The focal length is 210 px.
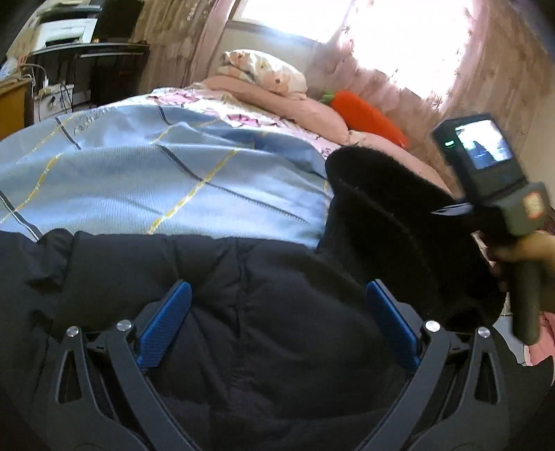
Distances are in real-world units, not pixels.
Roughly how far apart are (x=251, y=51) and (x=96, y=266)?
3.197 feet

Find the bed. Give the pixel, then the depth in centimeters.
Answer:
(138,166), 18.2 centimeters

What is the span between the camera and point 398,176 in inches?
7.60

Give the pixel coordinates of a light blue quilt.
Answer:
(166, 173)

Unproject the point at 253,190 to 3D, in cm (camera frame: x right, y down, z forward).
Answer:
(-2.8, -3.5, 24.9)

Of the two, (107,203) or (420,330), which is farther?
(107,203)

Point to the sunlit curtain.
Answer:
[485,69]

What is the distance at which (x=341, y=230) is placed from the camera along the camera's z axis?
0.640 ft

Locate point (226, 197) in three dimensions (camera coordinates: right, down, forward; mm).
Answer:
(-53, -25, 219)

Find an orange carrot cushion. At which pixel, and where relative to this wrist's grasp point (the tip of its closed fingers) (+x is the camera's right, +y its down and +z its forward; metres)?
(367, 116), offset (0.442, -0.545, 0.758)

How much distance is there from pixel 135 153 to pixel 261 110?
0.649 metres

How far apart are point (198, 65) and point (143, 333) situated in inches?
54.38

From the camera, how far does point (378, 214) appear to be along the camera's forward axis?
18.2 centimetres

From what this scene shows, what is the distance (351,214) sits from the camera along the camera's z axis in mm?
200

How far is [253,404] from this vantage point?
0.068 m

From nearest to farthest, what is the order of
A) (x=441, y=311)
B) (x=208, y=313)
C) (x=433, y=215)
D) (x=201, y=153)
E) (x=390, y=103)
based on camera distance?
(x=208, y=313), (x=441, y=311), (x=433, y=215), (x=201, y=153), (x=390, y=103)

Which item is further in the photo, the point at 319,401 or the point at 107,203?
the point at 107,203

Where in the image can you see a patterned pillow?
(263, 69)

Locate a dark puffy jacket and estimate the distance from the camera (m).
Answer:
(242, 295), 0.111 m

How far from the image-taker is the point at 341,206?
212 mm

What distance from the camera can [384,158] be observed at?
0.657 feet

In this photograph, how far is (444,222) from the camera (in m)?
0.152

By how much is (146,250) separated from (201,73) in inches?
52.38
